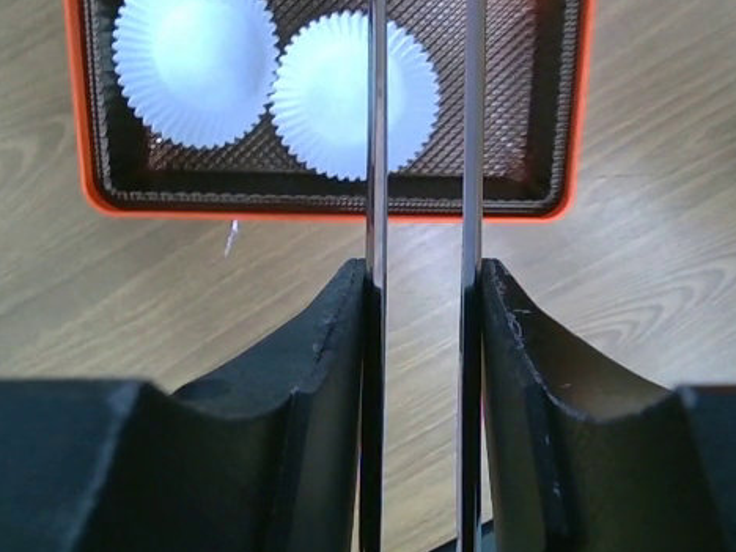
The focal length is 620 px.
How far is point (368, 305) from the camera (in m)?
0.121
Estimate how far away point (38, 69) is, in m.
0.280
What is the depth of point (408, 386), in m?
0.332
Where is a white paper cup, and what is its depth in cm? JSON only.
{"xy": [194, 41], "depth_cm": 25.0}
